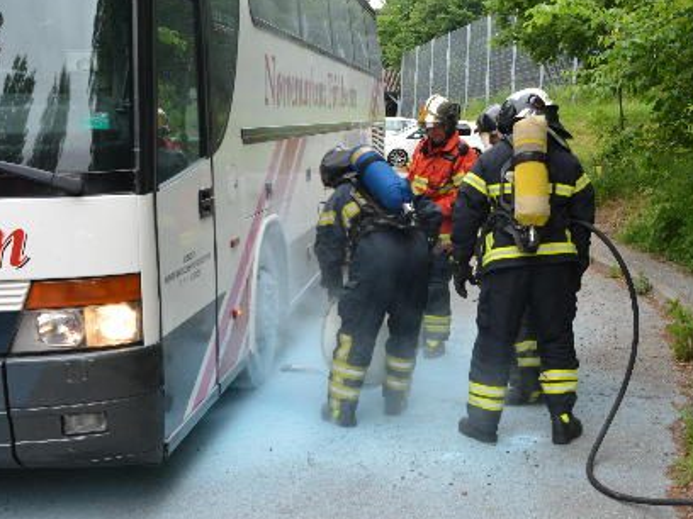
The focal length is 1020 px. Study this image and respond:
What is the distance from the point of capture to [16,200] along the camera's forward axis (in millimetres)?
3924

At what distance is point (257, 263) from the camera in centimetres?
614

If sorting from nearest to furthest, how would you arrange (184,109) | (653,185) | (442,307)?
(184,109)
(442,307)
(653,185)

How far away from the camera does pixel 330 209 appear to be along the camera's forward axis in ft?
19.0

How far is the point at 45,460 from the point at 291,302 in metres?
3.30

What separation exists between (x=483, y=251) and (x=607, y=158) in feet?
36.8

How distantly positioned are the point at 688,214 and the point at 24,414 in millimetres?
9426

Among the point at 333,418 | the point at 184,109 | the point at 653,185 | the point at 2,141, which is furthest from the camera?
the point at 653,185

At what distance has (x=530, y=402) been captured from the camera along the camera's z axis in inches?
247

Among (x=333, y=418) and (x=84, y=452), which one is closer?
(x=84, y=452)

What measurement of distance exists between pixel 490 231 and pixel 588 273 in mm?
6100

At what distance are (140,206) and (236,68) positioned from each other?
5.91 ft

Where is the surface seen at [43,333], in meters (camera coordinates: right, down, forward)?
(-1.19, 0.29, 4.04)

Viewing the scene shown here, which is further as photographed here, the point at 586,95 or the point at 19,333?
the point at 586,95

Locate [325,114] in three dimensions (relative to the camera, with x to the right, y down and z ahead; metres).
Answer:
(-0.18, -1.27, 8.87)

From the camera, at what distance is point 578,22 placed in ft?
46.0

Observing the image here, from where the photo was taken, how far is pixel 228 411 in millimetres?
6068

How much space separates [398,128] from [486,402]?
2341 cm

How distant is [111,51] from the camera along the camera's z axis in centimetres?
401

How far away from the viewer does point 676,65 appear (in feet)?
33.7

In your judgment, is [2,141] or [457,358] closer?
[2,141]

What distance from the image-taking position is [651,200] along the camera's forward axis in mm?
13268

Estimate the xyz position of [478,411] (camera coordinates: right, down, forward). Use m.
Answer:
(0.71, 0.82, 5.47)
